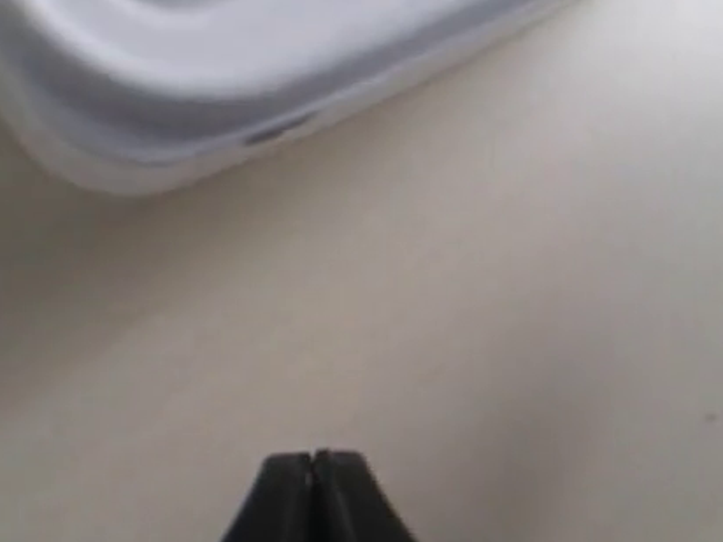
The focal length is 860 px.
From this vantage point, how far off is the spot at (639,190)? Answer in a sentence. The distance from the camera to the spot at (639,190) comes out to 21.1 centimetres.
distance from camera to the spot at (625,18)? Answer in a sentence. From the lens, the spot at (625,18) is about 21.9 centimetres away.
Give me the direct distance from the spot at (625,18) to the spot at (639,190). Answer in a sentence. The distance of the spot at (625,18) from the spot at (639,190) is about 4.3 centimetres.
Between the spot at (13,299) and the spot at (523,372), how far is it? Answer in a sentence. Between the spot at (523,372) and the spot at (13,299), the distance is 10.7 centimetres.
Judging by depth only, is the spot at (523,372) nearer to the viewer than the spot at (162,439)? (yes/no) No
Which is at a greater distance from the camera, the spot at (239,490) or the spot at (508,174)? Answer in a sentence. Of the spot at (239,490) and the spot at (508,174), the more remote from the camera is the spot at (508,174).
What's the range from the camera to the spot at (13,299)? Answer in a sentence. The depth of the spot at (13,299) is 15.4 centimetres.
